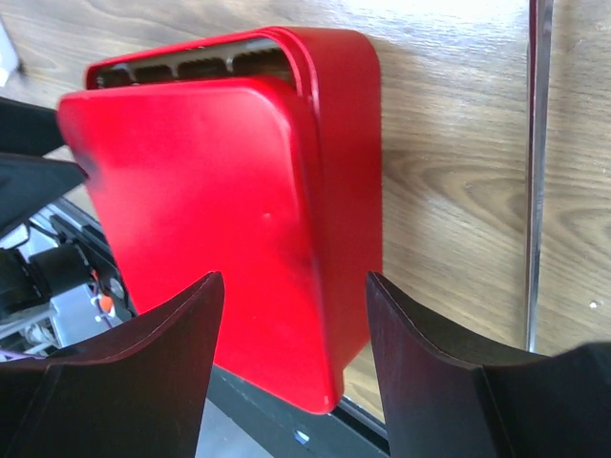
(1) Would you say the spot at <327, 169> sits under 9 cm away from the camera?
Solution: No
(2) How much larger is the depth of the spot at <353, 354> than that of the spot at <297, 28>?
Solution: The range offset of the spot at <353, 354> beyond the spot at <297, 28> is 5.5 cm.
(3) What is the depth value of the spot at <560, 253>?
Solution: In camera coordinates, the spot at <560, 253> has a depth of 15.8 cm.
